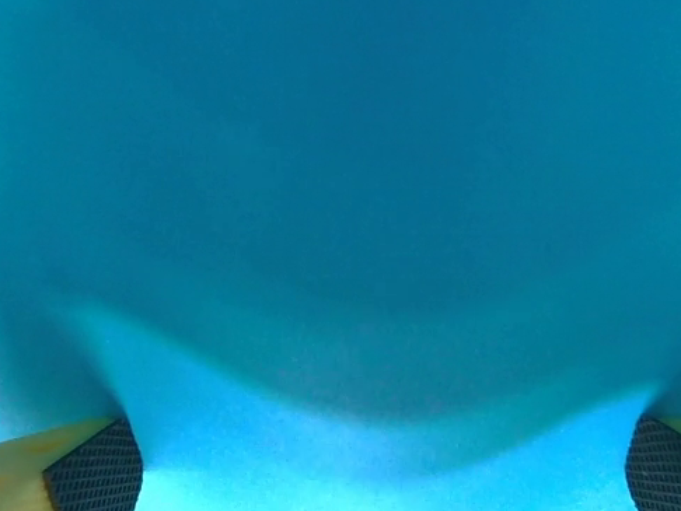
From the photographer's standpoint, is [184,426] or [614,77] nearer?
[614,77]

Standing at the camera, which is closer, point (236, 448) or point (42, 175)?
point (42, 175)

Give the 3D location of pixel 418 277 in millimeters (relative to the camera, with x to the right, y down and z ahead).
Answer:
(11, 3, 76)

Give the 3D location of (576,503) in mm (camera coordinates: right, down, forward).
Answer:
(42, 44, 96)

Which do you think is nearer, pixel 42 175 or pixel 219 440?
pixel 42 175

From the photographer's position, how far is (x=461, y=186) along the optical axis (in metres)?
0.069

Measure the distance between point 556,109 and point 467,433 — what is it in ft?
0.176

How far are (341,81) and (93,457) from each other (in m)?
0.065

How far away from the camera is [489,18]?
2.33 inches

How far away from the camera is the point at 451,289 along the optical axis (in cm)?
7.6

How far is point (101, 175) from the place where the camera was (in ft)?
0.237

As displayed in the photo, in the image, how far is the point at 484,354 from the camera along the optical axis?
82mm

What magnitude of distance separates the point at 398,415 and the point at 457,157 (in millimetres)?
44

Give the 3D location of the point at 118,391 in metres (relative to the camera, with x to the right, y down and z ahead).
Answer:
(-0.035, 0.022, 0.090)

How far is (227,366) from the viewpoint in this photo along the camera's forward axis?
0.282 ft

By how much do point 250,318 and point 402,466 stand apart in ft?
0.125

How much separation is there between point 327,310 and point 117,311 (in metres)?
0.031

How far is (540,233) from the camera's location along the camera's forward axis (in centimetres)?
7.1

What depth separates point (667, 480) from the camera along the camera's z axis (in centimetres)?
8.0

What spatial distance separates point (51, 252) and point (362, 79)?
0.050 meters

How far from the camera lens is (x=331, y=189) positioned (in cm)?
7.1
